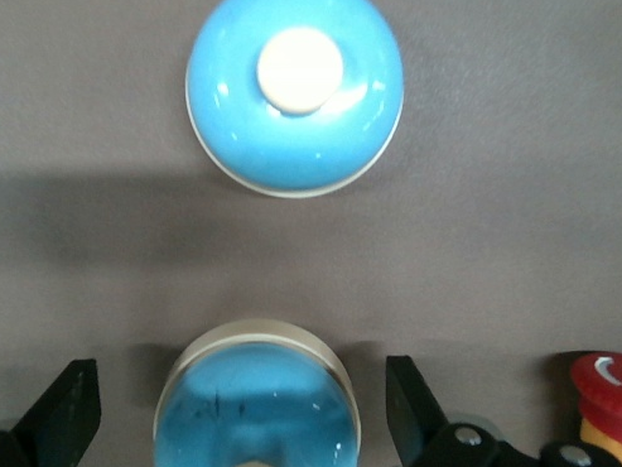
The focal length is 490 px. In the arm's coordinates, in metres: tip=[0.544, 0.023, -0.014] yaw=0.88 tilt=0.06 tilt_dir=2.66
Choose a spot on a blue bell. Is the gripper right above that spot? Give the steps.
Blue bell: pixel (256, 407)
Spot straight below the gripper: (242, 366)
Gap right in the picture ~ 0.006 m
Gap up in the picture ~ 0.007 m, after correcting for the viewing angle (in raw pixels, the point is below the landing spot)
Picture right, in the arm's axes = (cos(yaw), sin(yaw)) = (cos(0.88), sin(0.88)) = (0.637, 0.771)
Picture up, in the arm's axes = (-sin(yaw), cos(yaw)) = (-0.771, 0.637)
Move = gap right * picture right + gap up * picture up = 0.006 * (0.637, 0.771) + 0.007 * (-0.771, 0.637) = (-0.002, 0.009) m
Target = tip + move = (0.544, 0.023) + (-0.002, 0.009) = (0.542, 0.032) m
Distance to move = sqrt((-0.002)**2 + 0.009**2) = 0.009 m
Lined up (within 0.02 m)? 0.009 < 0.02, so yes
